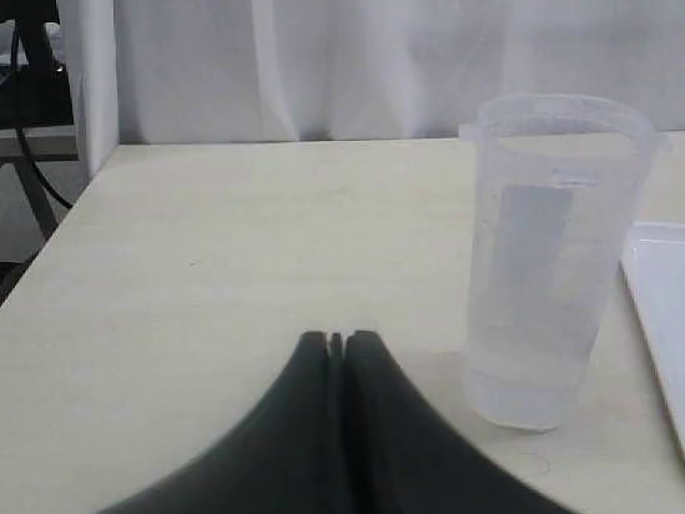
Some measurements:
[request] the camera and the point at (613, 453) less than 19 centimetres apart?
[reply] No.
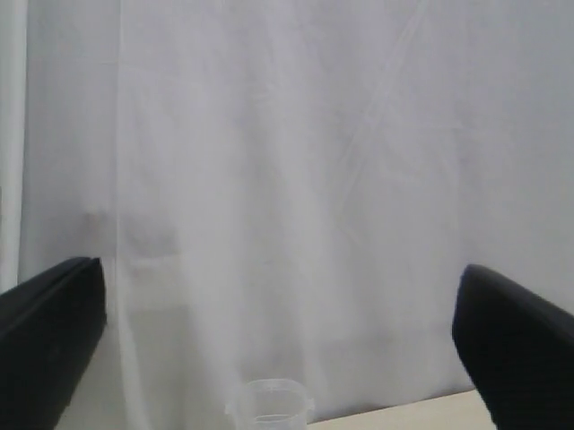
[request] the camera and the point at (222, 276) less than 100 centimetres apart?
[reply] Yes.
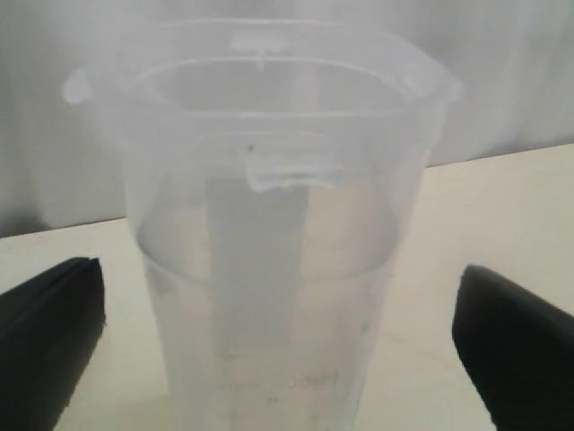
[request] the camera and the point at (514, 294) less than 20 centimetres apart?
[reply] Yes.
